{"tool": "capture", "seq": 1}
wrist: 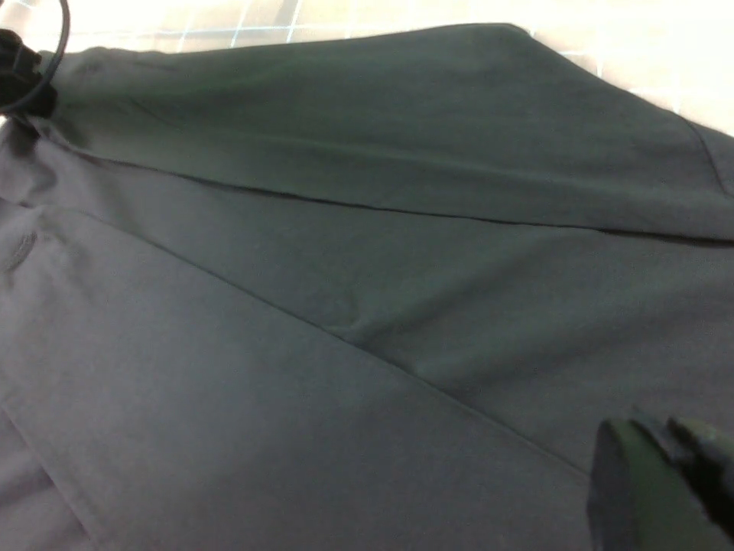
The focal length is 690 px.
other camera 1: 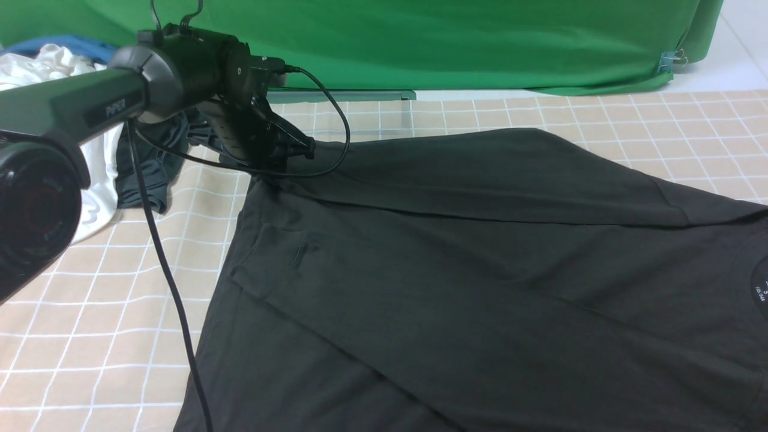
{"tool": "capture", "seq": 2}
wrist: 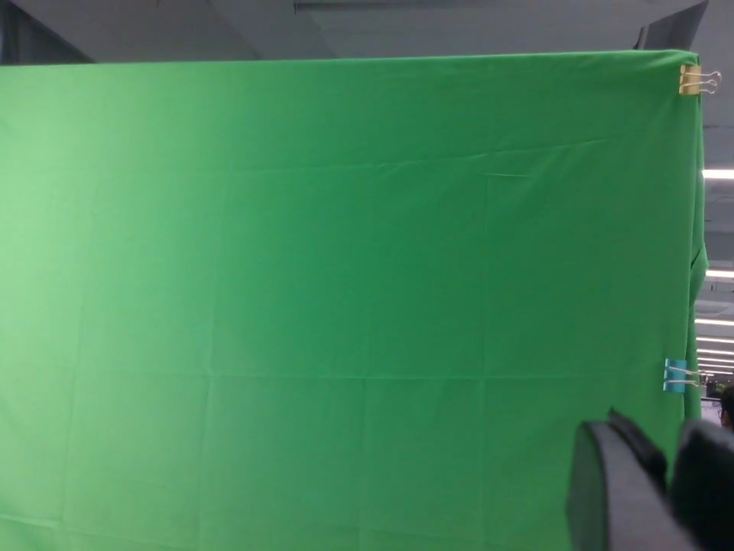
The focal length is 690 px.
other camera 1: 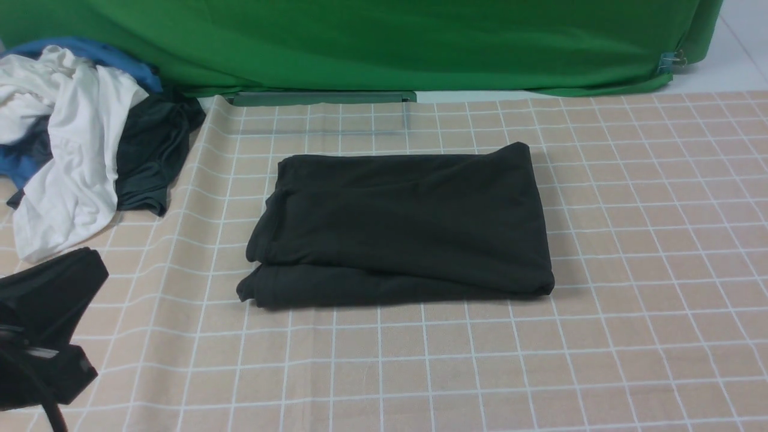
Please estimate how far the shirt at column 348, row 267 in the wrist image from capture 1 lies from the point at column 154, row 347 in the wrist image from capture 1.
Approximately 12.9 centimeters.

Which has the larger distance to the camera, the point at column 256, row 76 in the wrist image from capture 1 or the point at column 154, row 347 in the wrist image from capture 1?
The point at column 256, row 76 in the wrist image from capture 1.

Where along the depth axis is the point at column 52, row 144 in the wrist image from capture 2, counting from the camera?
Approximately 93.4 centimeters.

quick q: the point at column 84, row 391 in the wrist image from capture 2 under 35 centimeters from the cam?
Nope.

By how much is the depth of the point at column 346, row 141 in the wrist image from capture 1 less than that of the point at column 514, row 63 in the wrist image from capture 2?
25.1 centimeters.

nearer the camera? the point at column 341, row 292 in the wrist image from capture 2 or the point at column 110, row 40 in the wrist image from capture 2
The point at column 341, row 292 in the wrist image from capture 2.

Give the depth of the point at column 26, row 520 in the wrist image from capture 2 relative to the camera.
Approximately 84.0 centimeters.

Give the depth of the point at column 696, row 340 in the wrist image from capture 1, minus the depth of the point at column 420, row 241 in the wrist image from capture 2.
-36.9 centimeters.

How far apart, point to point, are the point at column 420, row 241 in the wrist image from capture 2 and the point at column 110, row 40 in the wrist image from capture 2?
Approximately 275.3 centimeters.

